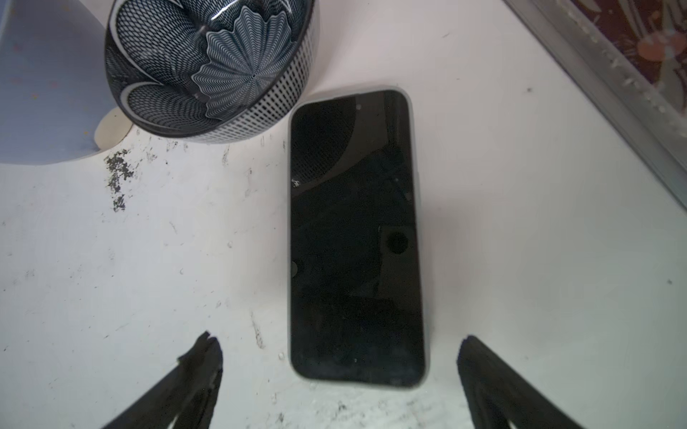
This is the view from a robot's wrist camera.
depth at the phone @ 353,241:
13 centimetres.
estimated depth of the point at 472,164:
13 centimetres.
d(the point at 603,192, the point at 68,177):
36 centimetres.
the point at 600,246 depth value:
11 centimetres.
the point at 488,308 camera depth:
12 centimetres.
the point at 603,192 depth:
12 centimetres.
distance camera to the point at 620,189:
12 centimetres.
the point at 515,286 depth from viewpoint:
12 centimetres.
